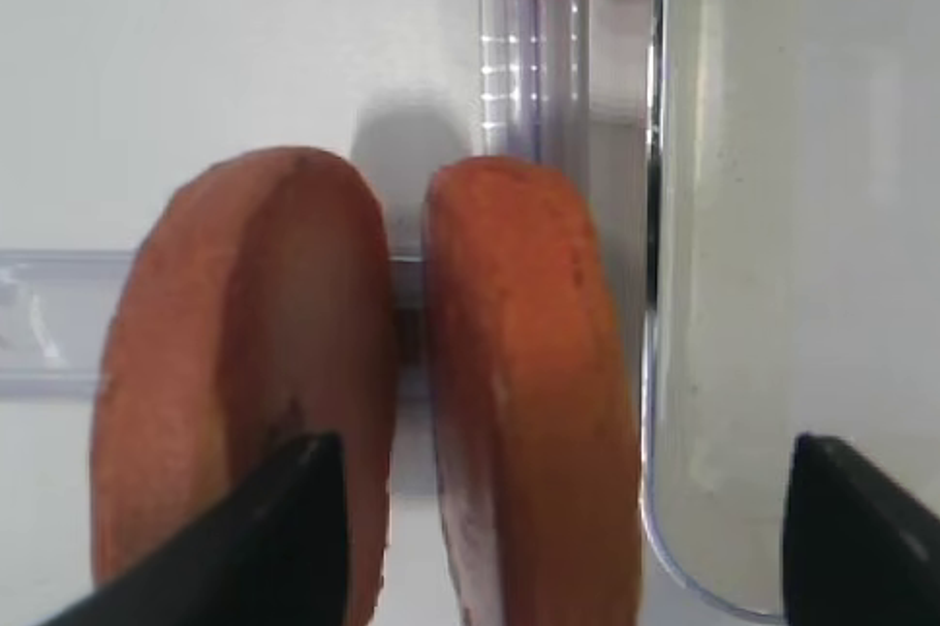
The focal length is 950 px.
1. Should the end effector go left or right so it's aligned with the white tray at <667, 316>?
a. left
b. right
b.
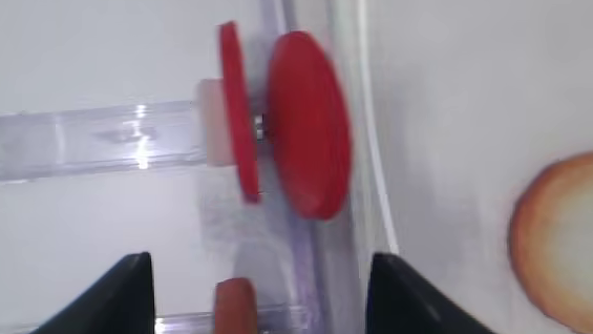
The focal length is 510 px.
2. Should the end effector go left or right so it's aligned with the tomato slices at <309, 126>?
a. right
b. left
a.
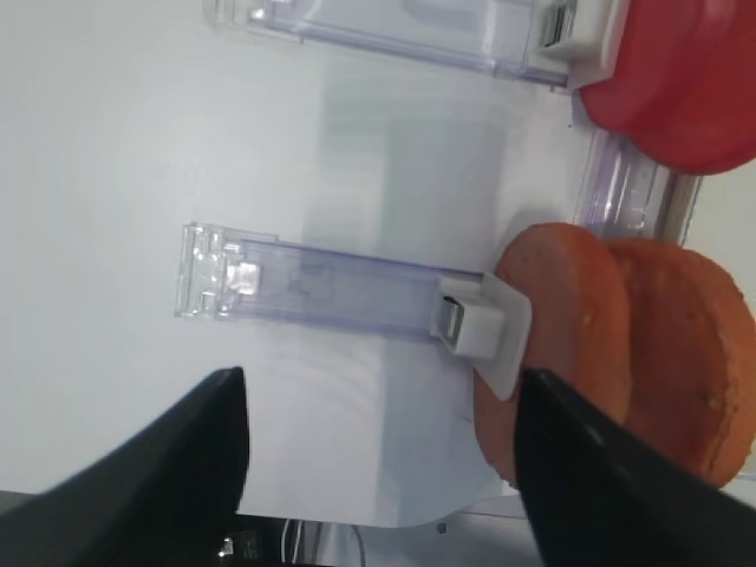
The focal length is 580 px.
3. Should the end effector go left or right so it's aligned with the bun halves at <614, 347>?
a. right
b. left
a.
